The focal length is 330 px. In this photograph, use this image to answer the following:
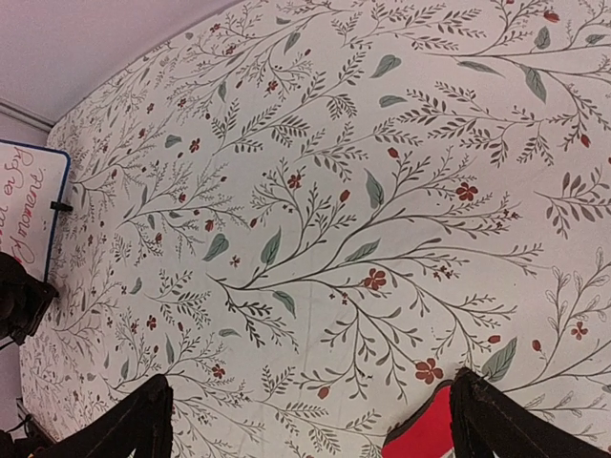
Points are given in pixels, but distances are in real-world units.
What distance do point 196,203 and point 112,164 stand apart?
21.7 centimetres

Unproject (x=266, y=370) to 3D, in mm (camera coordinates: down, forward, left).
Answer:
(117, 247, 33)

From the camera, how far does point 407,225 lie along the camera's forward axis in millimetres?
224

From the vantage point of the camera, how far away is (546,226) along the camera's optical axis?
0.18 metres

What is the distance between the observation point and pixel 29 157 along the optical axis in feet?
1.41

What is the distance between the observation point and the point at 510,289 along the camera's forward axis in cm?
18.3

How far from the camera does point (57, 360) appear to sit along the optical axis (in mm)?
412

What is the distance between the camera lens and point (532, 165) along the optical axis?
0.19m

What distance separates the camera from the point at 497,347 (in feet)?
0.59

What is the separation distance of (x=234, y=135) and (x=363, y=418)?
28.0cm

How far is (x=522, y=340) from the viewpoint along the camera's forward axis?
0.17 metres

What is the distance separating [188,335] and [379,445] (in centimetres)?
19.8

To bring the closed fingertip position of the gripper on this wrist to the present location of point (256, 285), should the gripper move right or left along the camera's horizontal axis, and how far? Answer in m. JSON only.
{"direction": "left", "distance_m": 0.044}

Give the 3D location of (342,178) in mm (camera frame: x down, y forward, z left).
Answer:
(-38, 253, -28)

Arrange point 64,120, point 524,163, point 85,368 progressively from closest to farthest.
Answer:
point 524,163, point 85,368, point 64,120

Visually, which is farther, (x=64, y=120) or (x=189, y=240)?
(x=64, y=120)

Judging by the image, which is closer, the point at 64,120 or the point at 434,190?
the point at 434,190

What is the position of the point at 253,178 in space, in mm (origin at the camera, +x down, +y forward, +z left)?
(-44, 292, 49)

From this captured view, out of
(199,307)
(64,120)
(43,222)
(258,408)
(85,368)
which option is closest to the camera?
(258,408)

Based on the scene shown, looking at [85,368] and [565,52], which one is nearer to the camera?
[565,52]

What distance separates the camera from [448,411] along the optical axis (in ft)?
0.55

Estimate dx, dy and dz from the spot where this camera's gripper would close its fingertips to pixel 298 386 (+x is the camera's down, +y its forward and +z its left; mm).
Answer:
(71, 139, 8)

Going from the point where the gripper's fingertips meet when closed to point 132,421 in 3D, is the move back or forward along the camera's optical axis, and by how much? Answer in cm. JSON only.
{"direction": "back", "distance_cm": 2.9}

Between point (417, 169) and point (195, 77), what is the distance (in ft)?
1.00

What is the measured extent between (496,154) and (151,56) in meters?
0.52

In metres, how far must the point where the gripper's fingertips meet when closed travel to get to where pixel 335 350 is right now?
0.14

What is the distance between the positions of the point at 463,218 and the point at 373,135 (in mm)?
96
